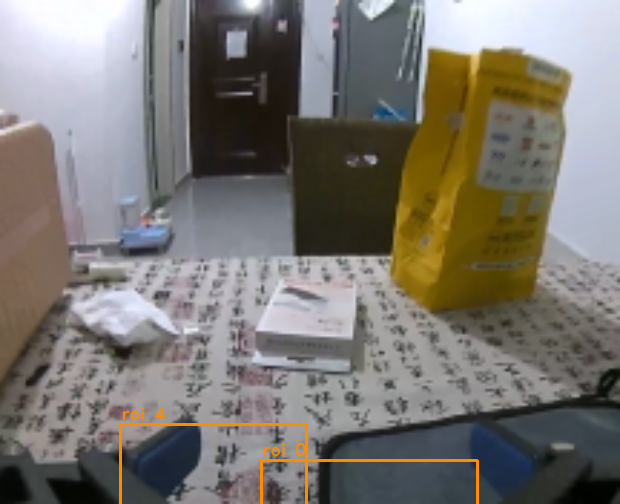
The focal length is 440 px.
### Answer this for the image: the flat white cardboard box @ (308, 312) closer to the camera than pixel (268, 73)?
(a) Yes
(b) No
a

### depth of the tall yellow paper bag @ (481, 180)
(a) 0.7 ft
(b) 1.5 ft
b

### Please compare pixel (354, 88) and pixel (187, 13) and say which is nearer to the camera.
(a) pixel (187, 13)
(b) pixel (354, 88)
b

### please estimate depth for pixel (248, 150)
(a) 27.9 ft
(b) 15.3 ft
b

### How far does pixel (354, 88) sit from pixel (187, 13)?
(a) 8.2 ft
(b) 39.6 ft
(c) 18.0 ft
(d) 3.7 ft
a

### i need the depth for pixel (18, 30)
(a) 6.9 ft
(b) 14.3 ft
a

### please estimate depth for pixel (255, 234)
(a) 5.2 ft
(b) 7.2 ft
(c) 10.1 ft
c

